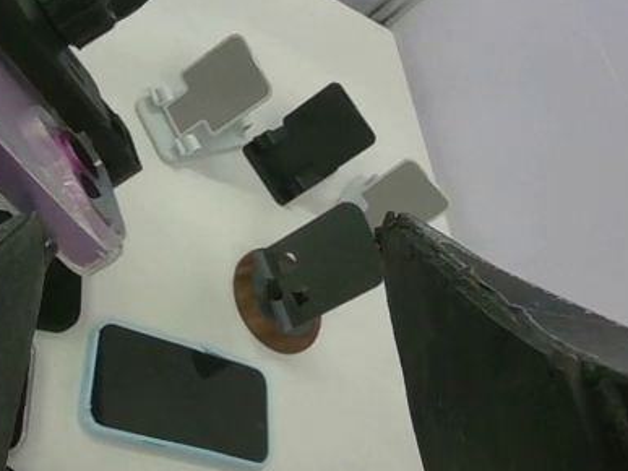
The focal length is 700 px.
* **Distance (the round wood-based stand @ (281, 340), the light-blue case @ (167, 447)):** 14.5 cm
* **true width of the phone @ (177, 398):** 7.5 cm
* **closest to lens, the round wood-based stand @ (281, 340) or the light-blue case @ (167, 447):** the light-blue case
